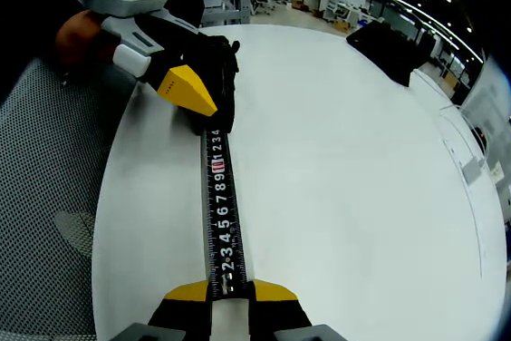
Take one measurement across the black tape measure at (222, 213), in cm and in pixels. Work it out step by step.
Actual size ~ 2.3 cm
Endpoints: (203, 216), (238, 212)
Apparent size = sqrt((238 - 203)**2 + (216 - 212)**2) = 35 px
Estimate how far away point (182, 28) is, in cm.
16.1
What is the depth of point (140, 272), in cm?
12.9
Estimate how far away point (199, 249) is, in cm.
13.8
